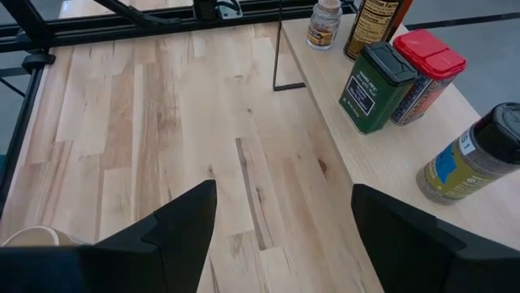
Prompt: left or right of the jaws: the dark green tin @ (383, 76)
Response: Right

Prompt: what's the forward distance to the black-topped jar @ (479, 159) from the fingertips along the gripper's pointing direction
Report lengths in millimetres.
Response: 94 millimetres

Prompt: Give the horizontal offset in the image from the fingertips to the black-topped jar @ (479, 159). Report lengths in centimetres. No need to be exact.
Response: 16 centimetres to the right

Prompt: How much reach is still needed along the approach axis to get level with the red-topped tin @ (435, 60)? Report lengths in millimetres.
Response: 176 millimetres

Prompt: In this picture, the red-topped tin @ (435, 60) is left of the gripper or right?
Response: Right

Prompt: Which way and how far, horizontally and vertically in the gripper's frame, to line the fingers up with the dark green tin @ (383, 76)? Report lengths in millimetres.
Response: 105 millimetres to the right / 33 millimetres up

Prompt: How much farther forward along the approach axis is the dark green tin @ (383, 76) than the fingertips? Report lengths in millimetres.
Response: 160 millimetres

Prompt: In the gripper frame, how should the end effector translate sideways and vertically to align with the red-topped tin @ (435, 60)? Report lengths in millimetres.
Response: 161 millimetres to the right / 47 millimetres up

